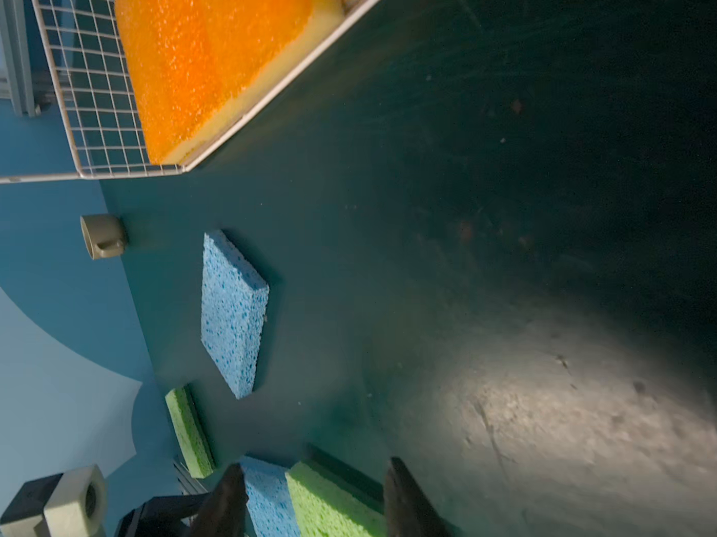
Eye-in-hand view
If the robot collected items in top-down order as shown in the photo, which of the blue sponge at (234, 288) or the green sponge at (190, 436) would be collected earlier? The blue sponge.
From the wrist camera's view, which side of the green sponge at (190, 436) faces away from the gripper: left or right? Left.
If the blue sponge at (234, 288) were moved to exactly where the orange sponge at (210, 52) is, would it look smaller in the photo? No.
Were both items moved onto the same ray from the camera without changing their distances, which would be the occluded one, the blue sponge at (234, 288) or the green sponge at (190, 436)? The green sponge.
